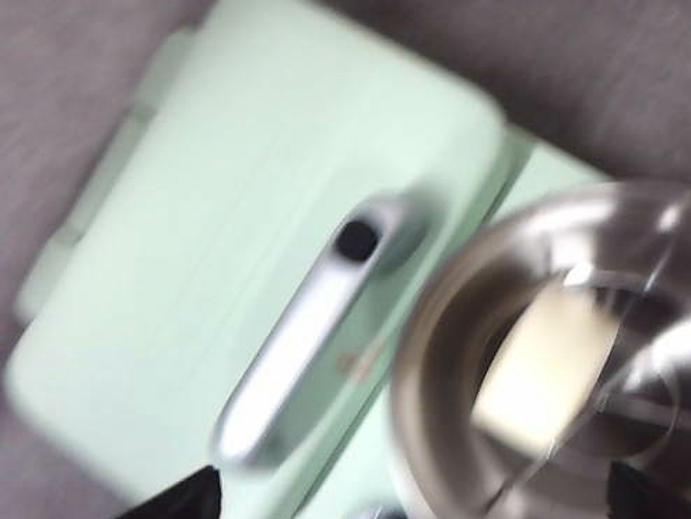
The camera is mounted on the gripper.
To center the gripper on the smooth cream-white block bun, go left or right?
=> Right.
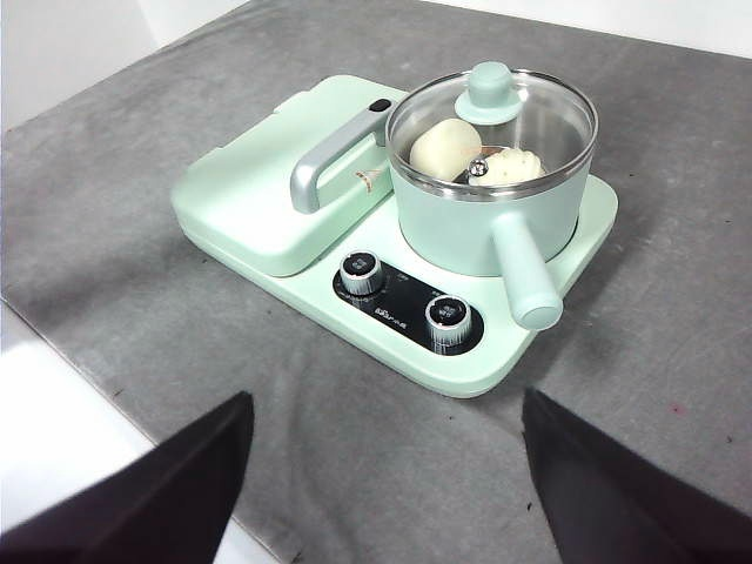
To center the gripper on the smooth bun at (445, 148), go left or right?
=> Right.
